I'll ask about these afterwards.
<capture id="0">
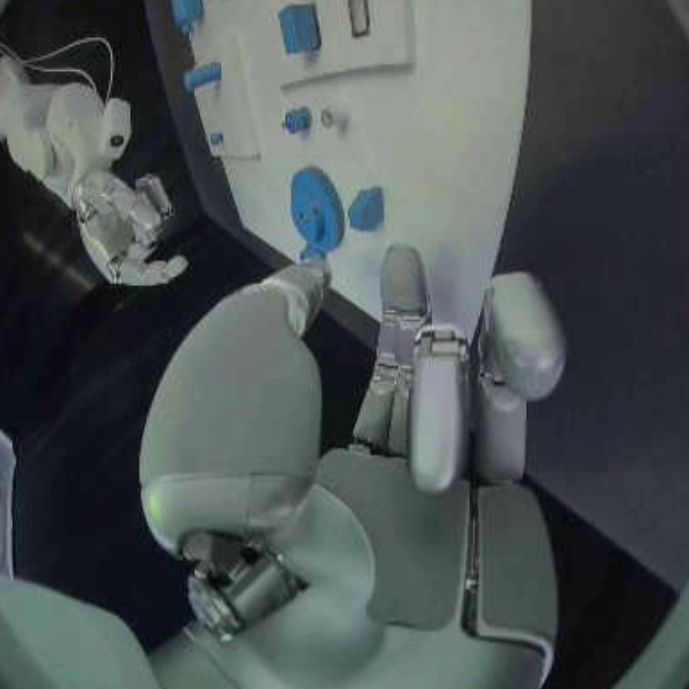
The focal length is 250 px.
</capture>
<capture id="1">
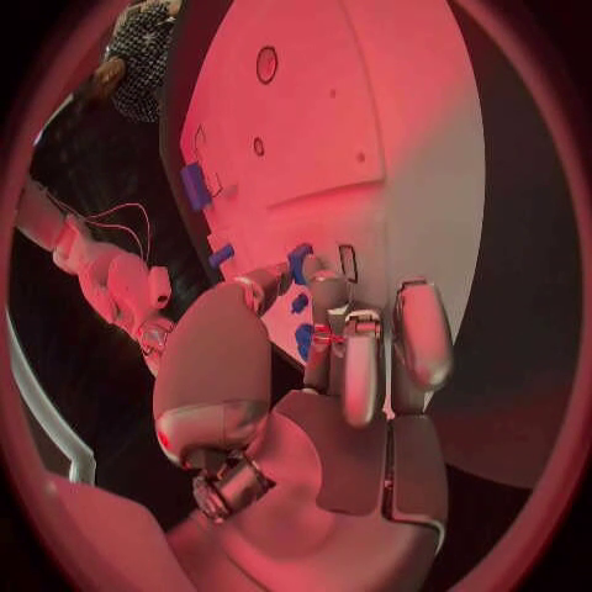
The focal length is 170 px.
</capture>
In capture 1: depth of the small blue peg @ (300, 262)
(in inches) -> 4.9
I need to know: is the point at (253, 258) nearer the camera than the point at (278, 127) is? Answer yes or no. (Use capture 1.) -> no
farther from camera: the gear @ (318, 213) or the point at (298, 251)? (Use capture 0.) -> point at (298, 251)
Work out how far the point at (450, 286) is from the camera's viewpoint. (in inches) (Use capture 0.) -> 5.9
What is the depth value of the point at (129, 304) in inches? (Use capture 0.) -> 34.8
